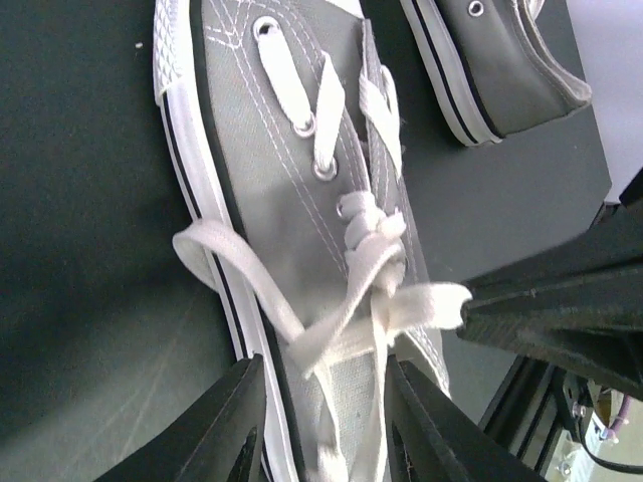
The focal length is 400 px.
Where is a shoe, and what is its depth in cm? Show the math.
Position in the image: (275, 92)
Endpoints: (189, 269), (405, 191)
Size in pixels = sqrt((405 - 189)^2 + (269 - 191)^2) = 230 px
Physical size: about 8.1 cm
Distance from the camera = focal length * physical size / size in pixels = 400 * 8.1 / 230 = 14.1 cm
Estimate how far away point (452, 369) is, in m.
0.25
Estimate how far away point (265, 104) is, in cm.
13.4
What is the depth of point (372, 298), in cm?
11.6
